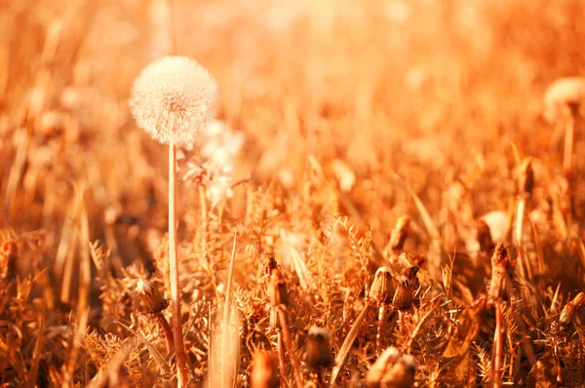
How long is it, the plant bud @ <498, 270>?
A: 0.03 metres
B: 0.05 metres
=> A
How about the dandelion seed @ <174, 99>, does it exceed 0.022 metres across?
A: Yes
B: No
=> A
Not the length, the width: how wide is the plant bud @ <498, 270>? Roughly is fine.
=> 0.01 metres
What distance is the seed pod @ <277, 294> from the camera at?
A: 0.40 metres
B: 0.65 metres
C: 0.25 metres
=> A
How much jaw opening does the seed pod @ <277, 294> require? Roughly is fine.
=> 0.01 metres
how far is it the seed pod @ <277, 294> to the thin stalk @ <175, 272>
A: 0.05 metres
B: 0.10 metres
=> A
